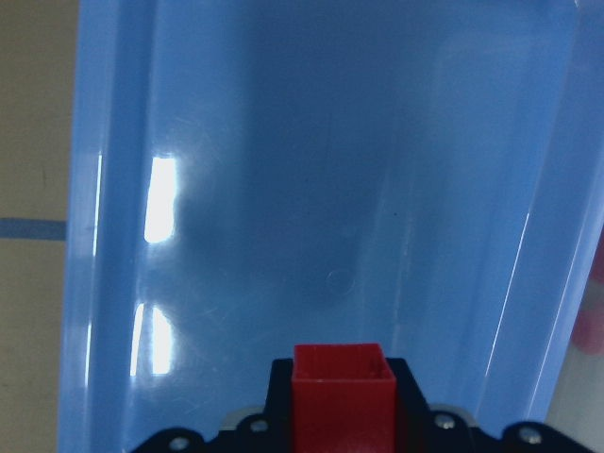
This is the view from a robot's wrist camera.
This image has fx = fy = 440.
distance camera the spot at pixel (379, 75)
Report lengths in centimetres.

About 22.2 cm

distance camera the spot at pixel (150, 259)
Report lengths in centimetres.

About 22.0 cm

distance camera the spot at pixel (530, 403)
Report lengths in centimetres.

About 25.2 cm

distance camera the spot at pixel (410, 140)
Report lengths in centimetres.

About 23.1 cm

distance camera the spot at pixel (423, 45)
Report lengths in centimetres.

About 22.3 cm

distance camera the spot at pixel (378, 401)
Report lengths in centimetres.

About 12.7 cm

